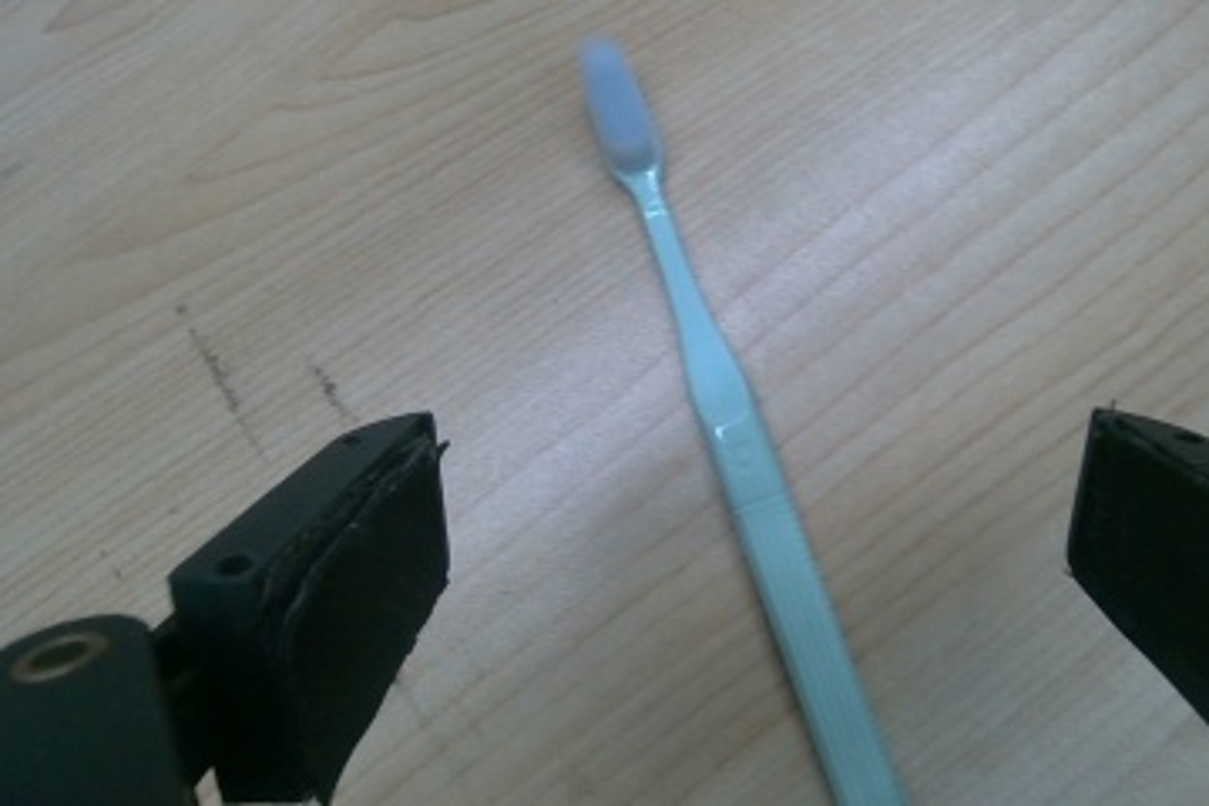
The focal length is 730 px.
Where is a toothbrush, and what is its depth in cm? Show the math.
Pixel: (706, 361)
Edge pixels: (705, 439), (762, 418)
Size in the image = sqrt((762 - 705)^2 + (439 - 418)^2) = 61 px
Real size ≈ 1.3 cm
Distance from the camera = focal length * real size / size in the image = 730 * 1.3 / 61 = 15.6 cm
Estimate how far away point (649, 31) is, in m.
0.165
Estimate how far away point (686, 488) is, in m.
0.153
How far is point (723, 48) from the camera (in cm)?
16.3
